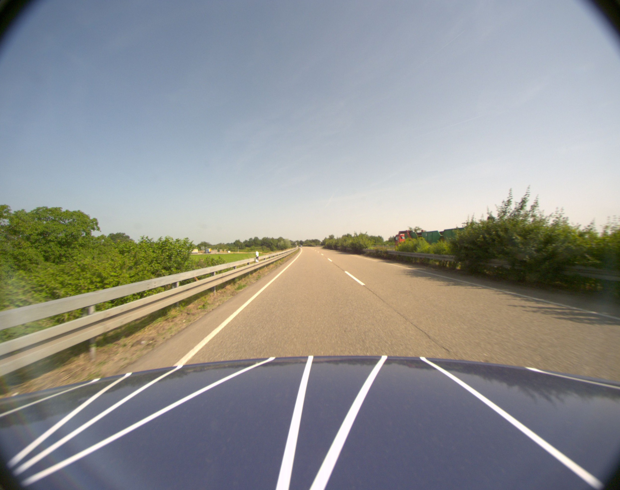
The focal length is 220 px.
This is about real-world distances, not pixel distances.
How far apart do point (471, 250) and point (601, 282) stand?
12.7 feet

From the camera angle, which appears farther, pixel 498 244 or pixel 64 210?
pixel 64 210

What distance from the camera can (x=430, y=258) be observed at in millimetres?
13283

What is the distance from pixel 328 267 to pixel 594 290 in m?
11.5

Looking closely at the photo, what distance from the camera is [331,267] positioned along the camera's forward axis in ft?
50.5

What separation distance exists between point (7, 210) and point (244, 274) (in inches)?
1596

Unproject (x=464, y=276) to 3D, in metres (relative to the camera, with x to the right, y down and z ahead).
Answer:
(7.23, 1.35, 10.25)

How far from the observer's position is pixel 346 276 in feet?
36.4

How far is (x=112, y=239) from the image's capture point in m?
61.4

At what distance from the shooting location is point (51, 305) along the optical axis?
19.5ft

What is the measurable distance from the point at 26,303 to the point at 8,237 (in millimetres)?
43151

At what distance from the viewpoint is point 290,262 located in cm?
2091

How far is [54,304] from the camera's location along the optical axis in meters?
5.99

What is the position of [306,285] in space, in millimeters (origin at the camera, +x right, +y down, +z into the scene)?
(-205, 1568, 9032)

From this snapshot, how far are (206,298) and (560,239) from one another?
10.6 m

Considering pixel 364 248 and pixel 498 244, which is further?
pixel 364 248

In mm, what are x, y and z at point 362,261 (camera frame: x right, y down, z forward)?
(4613, 1265, 19576)

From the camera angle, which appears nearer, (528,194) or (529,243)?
(529,243)

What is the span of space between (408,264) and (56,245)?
60.5m

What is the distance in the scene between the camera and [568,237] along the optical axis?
5896 millimetres

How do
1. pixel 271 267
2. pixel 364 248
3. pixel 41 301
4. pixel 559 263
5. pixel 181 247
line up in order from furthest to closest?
1. pixel 364 248
2. pixel 271 267
3. pixel 181 247
4. pixel 559 263
5. pixel 41 301

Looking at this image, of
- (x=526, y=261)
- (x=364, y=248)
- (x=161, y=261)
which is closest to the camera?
(x=526, y=261)

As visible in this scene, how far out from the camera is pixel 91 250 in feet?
157
